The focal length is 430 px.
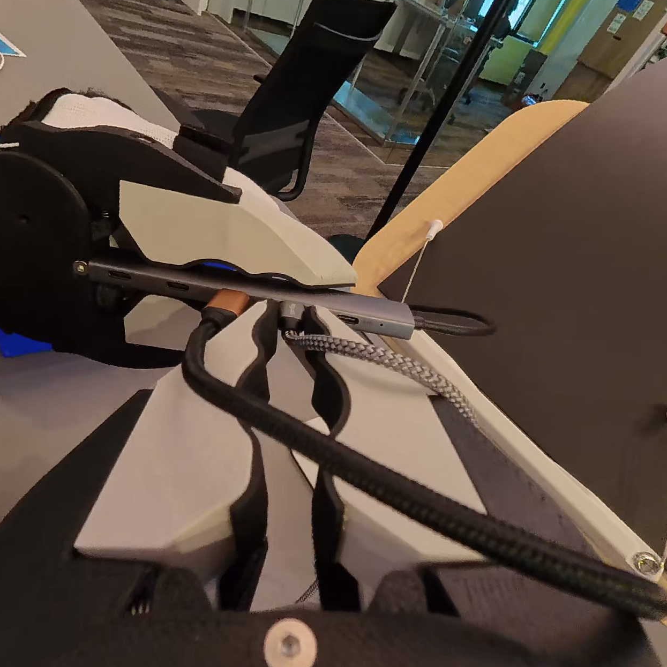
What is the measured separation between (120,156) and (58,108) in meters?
0.051

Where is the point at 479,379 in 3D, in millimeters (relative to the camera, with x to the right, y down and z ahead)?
(96, 32, 303)

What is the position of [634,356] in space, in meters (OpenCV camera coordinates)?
(0.187, 0.016, 0.296)

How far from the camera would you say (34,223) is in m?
0.140

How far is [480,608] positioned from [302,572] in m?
0.322

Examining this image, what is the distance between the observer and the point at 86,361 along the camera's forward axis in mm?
386

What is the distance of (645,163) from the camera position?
343 millimetres

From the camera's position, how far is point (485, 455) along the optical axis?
0.083 meters

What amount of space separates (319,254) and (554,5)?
667.6 cm

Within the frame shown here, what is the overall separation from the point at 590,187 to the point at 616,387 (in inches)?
5.77

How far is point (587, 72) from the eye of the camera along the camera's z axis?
16.738ft

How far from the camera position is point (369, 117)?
12.672 feet

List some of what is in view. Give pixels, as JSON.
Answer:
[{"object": "grey braided cable", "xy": [376, 358]}, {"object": "hub", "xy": [276, 289]}, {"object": "black braided cable", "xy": [415, 500]}]

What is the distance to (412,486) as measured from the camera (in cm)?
7.1

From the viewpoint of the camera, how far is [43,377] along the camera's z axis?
14.02 inches
